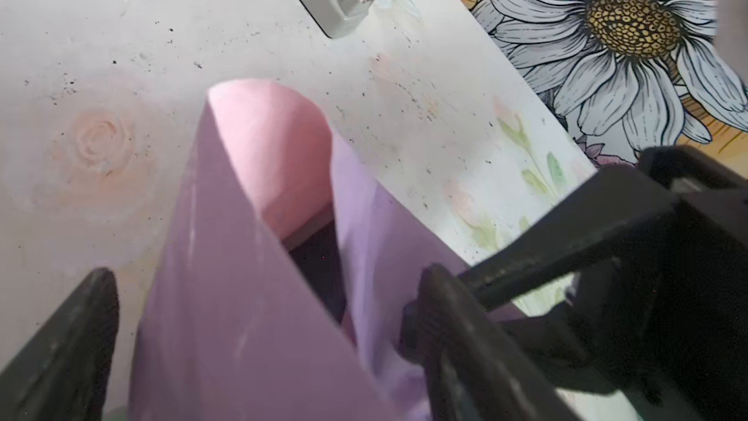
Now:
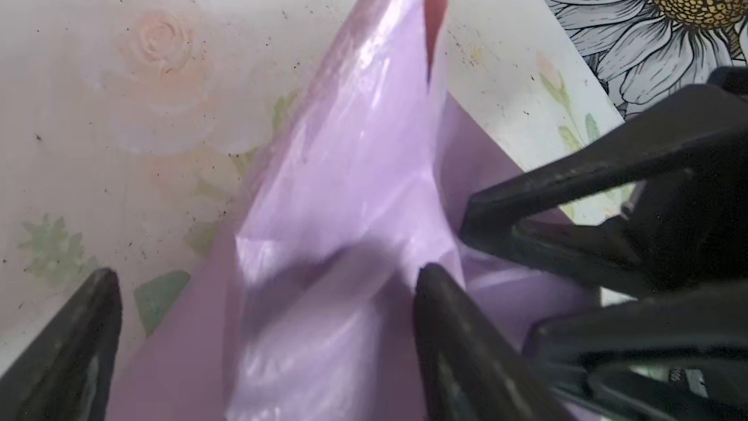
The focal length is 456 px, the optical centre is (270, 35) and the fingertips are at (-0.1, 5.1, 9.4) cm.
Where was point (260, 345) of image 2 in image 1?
out of view
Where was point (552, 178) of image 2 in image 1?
[483, 280]
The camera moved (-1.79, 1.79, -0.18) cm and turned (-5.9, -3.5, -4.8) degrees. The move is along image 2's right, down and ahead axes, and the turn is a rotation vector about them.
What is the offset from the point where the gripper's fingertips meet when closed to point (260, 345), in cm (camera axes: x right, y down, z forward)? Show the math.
Same point in image 1: out of view, so can't triangulate
Estimated depth ≈ 8.2 cm
Right of the camera ≈ -0.2 cm
Down from the camera ≈ 5.2 cm
Offset = (right, down, depth) − fingertips = (-0.2, 5.2, 8.2) − (-0.1, 5.1, 9.4) = (-0.1, 0.1, -1.2) cm
Between the fingers? yes
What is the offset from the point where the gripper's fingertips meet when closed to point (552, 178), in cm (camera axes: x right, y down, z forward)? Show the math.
Same point in image 1: (483, 280)
Lens distortion: small
Corrected for the turn = (483, 280) rotated by (5.9, 3.5, 4.8) degrees = (487, 246)
Parallax in y = 246 − 178 = 68 px
Pixels from centre = 246 − 35 = 211 px
Depth = (focal length × move down − pixels from centre × move ahead) / parallax = (456 × 1.79 − 211 × (-0.18)) / 68 = (816.24 − (-37.98)) / 68 = 854.22 / 68 = 12.6 cm
Right of the camera ≈ 7.8 cm
Down from the camera ≈ 3.7 cm
Offset = (right, down, depth) − fingertips = (7.8, 3.7, 12.6) − (-0.1, 5.1, 9.4) = (7.9, -1.4, 3.2) cm
Between the fingers? no
